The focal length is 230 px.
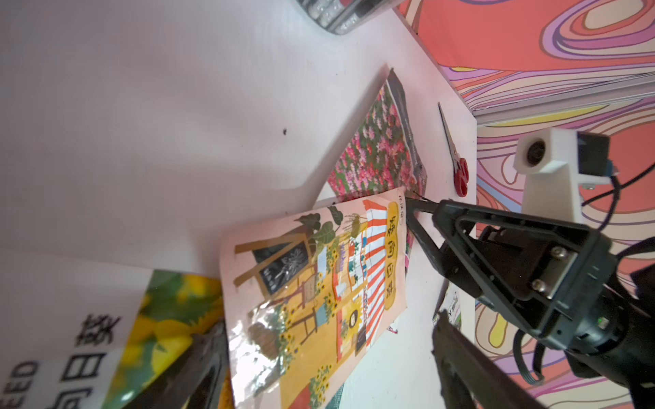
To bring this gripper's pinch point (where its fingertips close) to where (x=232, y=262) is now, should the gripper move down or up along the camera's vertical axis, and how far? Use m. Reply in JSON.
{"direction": "up", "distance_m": 0.028}

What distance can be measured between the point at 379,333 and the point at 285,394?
9.6 centimetres

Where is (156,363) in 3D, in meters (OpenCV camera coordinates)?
(-0.060, 0.053, 0.079)

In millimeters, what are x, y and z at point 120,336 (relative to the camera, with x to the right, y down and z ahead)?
(-66, 40, 73)

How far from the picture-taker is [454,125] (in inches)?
15.11

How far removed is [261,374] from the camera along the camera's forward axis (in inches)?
3.73

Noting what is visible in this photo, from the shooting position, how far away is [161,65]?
79mm

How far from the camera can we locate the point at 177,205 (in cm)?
8.4

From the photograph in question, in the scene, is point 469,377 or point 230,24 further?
point 230,24

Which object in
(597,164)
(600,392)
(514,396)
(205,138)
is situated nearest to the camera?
(514,396)

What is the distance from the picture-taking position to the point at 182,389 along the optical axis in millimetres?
66

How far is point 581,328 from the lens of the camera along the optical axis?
0.16 metres

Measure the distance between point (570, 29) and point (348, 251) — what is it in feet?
1.44

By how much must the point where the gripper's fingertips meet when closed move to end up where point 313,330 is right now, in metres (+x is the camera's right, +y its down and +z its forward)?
(-0.008, 0.012, 0.023)

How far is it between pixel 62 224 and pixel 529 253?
0.23 m

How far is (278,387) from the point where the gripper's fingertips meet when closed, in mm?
36

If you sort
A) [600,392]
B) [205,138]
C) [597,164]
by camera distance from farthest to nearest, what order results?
[600,392] → [597,164] → [205,138]

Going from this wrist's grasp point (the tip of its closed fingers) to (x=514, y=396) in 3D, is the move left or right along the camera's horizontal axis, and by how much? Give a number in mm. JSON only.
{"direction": "right", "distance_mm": 47}

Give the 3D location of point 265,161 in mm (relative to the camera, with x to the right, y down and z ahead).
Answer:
(-31, -18, 112)

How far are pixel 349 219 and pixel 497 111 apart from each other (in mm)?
637

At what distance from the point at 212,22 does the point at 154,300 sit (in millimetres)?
101

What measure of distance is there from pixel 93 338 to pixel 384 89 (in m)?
0.22

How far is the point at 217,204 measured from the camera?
9.5cm

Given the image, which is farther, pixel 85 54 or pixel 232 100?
pixel 232 100

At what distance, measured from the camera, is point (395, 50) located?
217 millimetres

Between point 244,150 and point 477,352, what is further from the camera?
point 244,150

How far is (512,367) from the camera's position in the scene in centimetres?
57.6
